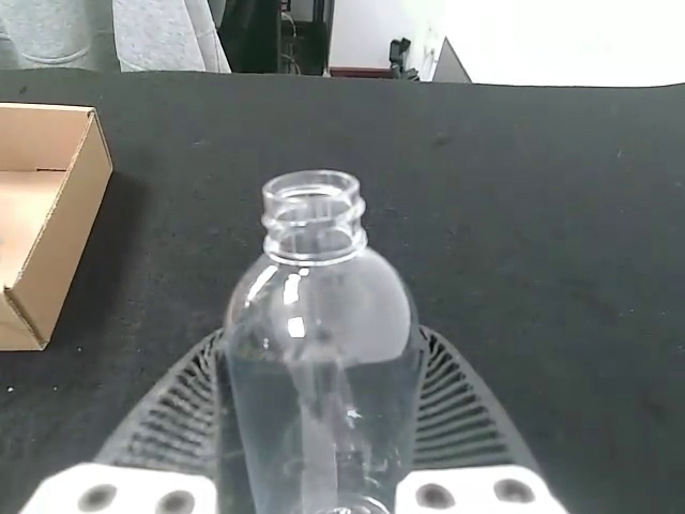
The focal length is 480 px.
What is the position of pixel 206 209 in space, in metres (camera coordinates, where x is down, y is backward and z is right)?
(-0.029, -0.326, -0.088)

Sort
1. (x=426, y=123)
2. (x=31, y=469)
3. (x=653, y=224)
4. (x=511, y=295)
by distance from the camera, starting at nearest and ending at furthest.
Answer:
(x=31, y=469) → (x=511, y=295) → (x=653, y=224) → (x=426, y=123)

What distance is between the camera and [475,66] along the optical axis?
1037mm

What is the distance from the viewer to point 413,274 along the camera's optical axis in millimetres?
297

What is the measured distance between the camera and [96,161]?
1.061 feet

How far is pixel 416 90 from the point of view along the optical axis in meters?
0.440

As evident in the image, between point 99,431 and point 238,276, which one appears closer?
point 99,431

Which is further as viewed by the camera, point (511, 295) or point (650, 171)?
point (650, 171)

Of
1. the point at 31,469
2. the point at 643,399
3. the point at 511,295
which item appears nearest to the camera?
the point at 31,469

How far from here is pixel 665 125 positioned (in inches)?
16.49

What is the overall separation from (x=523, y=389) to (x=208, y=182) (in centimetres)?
24.2

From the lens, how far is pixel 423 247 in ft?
1.023

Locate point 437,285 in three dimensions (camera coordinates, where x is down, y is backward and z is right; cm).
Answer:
(2.0, -29.3, 6.1)

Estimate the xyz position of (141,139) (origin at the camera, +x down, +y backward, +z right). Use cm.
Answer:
(-8.6, -37.4, -14.9)

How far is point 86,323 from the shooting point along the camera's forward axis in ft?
0.866

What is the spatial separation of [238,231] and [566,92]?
335 millimetres

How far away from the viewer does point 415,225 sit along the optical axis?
1.066 ft

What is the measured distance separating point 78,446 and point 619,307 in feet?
0.976

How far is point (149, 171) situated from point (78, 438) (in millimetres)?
191

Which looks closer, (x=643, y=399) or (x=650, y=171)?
(x=643, y=399)

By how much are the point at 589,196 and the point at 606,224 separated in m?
0.028

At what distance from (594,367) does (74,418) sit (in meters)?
0.265

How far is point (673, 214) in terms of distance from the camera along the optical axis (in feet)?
1.128
